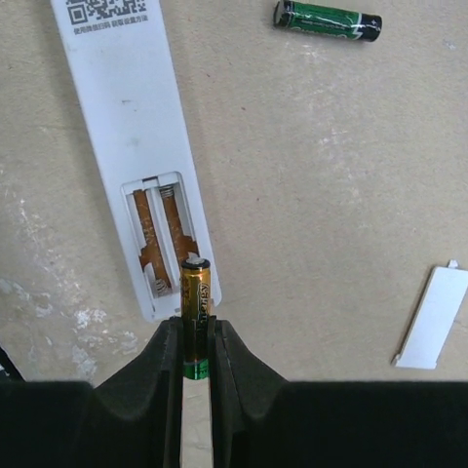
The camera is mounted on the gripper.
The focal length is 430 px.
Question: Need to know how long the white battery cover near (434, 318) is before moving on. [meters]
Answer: It's about 0.06 meters long.

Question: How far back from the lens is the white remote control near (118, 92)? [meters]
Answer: 0.15 meters.

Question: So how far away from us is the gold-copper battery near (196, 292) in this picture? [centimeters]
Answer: 14 centimeters from the camera.

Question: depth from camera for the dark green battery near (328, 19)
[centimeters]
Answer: Roughly 16 centimeters.

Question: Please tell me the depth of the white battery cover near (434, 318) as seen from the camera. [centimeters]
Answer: Roughly 23 centimeters from the viewpoint.

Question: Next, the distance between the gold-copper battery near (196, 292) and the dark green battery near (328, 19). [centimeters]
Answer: Around 12 centimeters, point to point.

